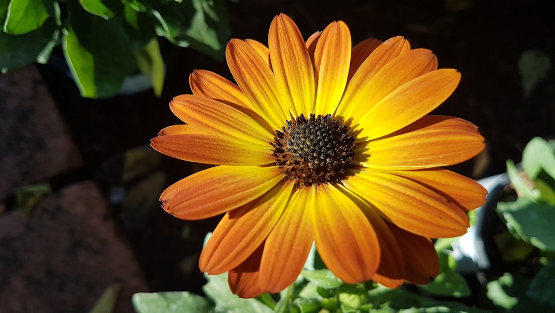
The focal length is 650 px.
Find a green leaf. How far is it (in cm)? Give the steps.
Location: (448, 285)
Opposite edges: (420, 286), (468, 286)
Size in pixels = 468 - 420 = 48 px
True size ≈ 1.2 cm
Distance from the camera = focal length · true size / size in pixels = 650 · 1.2 / 48 = 16.2 cm
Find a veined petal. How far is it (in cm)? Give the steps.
Location: (409, 204)
Opposite edges: (348, 177), (465, 229)
Size in pixels = √((465 - 348)² + (229 - 177)²) = 128 px
True size ≈ 2.3 cm
Distance from the camera = focal length · true size / size in pixels = 650 · 2.3 / 128 = 11.7 cm
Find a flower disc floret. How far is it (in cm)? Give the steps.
Location: (313, 150)
Opposite edges: (273, 148), (353, 153)
Size in pixels = √((353 - 273)² + (153 - 148)²) = 80 px
True size ≈ 1.7 cm
Distance from the camera = focal length · true size / size in pixels = 650 · 1.7 / 80 = 13.8 cm
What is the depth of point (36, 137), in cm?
19.7
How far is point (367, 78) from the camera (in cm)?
13.1
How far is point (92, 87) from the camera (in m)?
0.168
